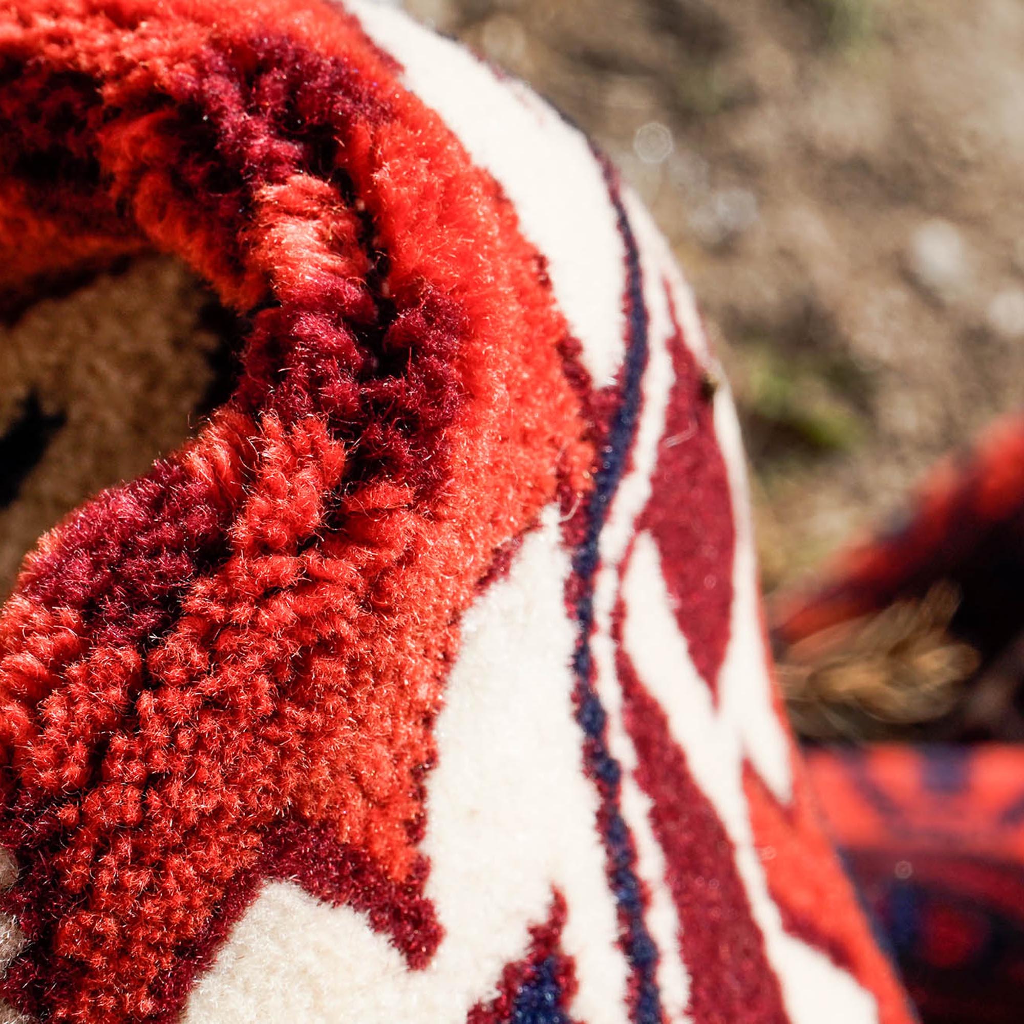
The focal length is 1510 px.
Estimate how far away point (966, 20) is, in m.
0.40
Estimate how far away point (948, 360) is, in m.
0.36
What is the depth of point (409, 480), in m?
0.17
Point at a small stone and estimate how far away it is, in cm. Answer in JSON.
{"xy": [938, 260], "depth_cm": 36.5}
